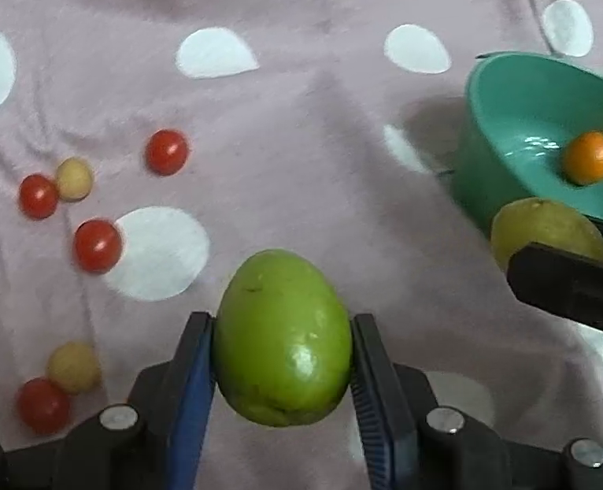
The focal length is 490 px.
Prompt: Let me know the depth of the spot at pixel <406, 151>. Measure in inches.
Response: 11.8 inches

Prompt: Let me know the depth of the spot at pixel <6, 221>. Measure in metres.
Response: 0.272 metres

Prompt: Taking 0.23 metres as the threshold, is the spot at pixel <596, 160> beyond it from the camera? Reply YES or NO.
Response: YES

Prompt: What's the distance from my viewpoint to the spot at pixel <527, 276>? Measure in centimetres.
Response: 13.0 centimetres

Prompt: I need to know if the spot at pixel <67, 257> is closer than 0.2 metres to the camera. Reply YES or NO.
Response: NO

